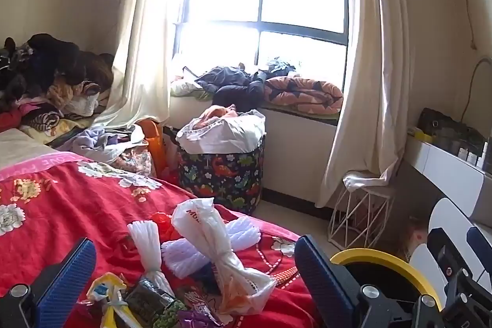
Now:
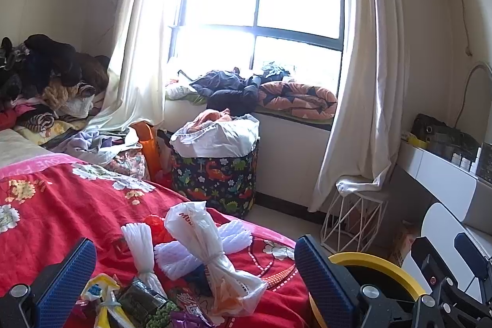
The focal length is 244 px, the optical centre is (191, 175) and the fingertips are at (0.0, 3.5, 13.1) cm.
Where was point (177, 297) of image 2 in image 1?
[184, 295]
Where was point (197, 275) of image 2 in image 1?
[205, 273]
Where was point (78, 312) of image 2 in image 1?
[84, 312]
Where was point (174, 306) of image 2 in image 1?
[182, 305]
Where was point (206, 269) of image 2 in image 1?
[214, 266]
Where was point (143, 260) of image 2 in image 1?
[150, 259]
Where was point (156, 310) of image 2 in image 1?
[163, 310]
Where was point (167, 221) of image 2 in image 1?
[174, 218]
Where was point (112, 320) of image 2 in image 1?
[118, 320]
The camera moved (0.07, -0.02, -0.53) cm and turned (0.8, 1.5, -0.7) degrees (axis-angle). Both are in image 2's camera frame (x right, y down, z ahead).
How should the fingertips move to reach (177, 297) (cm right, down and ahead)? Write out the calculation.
Same point in image 1: (184, 295)
Lens distortion: too large to triangulate
Depth ~ 27.6 cm
Right of the camera ~ -1.8 cm
Down from the camera ~ 15.2 cm
From the fingertips = (right, down, depth) - fingertips = (-1.8, 15.2, 27.6) - (0.0, 3.5, 13.1) = (-1.8, 11.7, 14.5) cm
Would the fingertips close on that exact spot? no
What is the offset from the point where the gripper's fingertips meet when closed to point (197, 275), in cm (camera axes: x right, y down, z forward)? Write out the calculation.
Same point in image 1: (205, 273)
Lens distortion: small
Corrected for the turn = (205, 273) rotated by (-0.8, -1.5, 0.7) degrees = (197, 277)
Shift in y = 277 - 275 = 2 px, too small to triangulate
Depth ~ 31.9 cm
Right of the camera ~ 0.8 cm
Down from the camera ~ 14.0 cm
From the fingertips = (right, down, depth) - fingertips = (0.8, 14.0, 31.9) - (0.0, 3.5, 13.1) = (0.8, 10.5, 18.8) cm
Would the fingertips close on that exact spot? no
